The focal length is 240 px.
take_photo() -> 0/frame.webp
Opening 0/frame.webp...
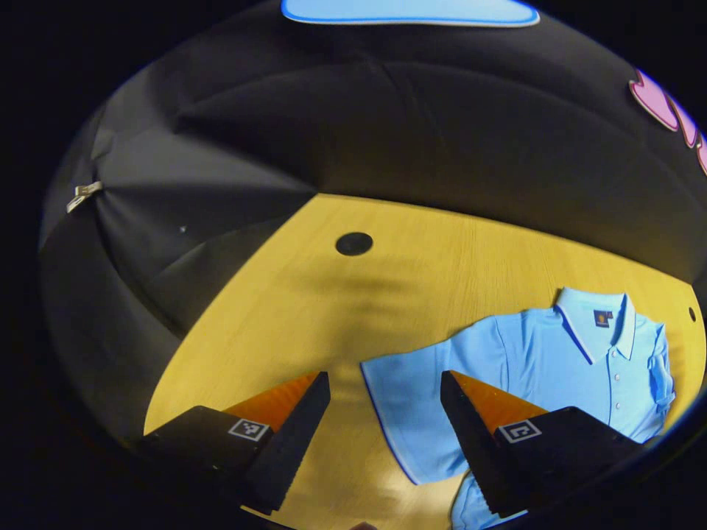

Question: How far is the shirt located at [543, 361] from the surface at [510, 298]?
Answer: 3.8 in.

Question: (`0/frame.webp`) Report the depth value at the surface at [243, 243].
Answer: 18.2 in.

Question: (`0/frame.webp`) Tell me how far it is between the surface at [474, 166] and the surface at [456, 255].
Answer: 5.4 in.

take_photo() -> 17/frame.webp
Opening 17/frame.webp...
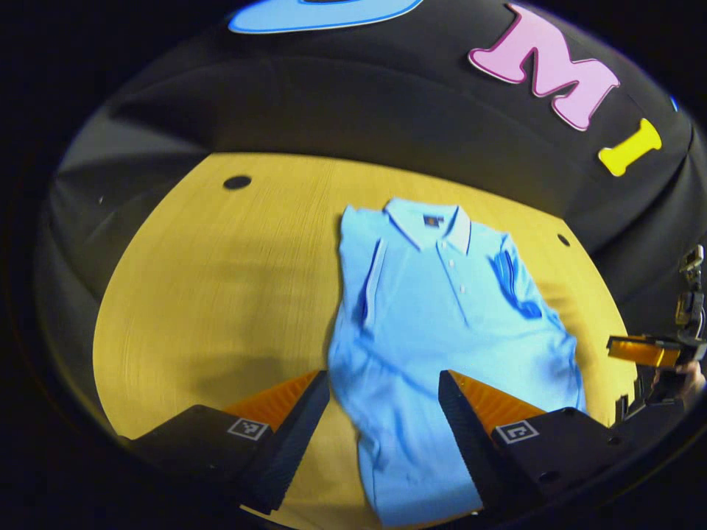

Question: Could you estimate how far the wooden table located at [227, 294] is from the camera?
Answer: 9.7 in.

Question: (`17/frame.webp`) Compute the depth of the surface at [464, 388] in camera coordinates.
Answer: 4.0 in.

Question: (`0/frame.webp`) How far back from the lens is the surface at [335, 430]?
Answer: 5.8 in.

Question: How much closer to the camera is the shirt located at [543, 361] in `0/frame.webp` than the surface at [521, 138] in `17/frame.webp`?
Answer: 6.5 in.

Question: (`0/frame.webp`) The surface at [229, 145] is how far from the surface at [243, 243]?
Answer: 9.1 in.

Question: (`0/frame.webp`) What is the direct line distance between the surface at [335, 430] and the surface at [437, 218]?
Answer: 13.6 in.

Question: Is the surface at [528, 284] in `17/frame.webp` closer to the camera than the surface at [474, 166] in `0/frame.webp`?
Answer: No.

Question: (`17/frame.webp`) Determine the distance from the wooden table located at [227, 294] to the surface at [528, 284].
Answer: 17.4 in.

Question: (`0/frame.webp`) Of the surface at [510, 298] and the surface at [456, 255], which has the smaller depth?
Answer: The surface at [510, 298].

